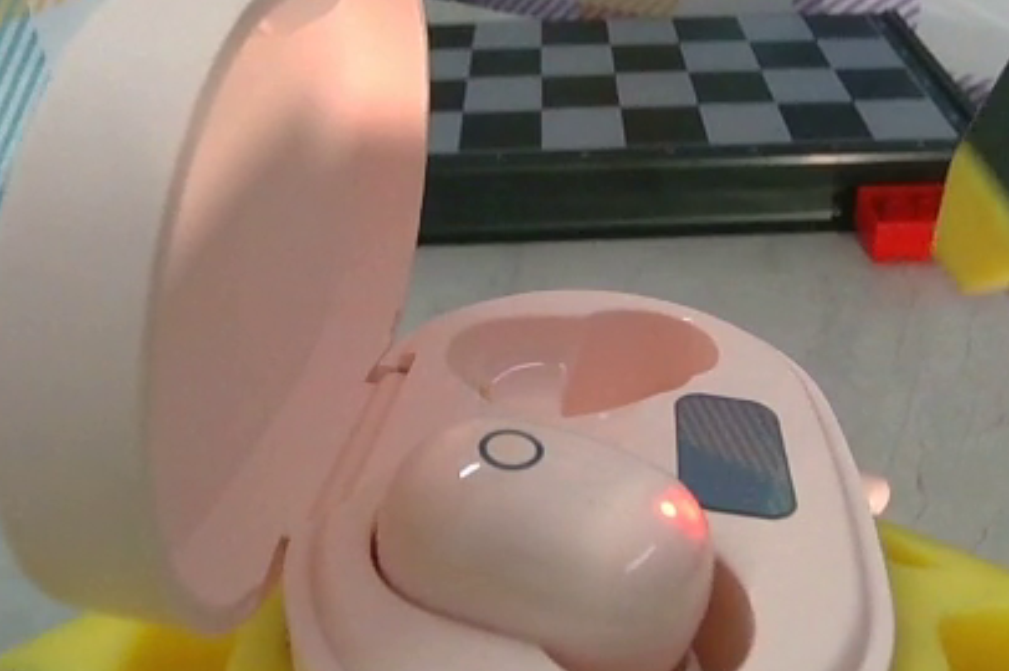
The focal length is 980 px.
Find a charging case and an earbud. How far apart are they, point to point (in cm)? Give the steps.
Charging case: at (232, 376), depth ≈ 7.4 cm
Earbud: at (525, 530), depth ≈ 5.9 cm
Difference in the image plane ≈ 2.4 cm
Depth difference = 7.4 − 5.9 = 1.5 cm
Distance = √(difference in the image plane² + depth difference²) = √(2.4² + 1.5²) = 2.8 cm
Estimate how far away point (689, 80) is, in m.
0.522
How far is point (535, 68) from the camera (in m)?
0.537
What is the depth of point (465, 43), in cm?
57.0
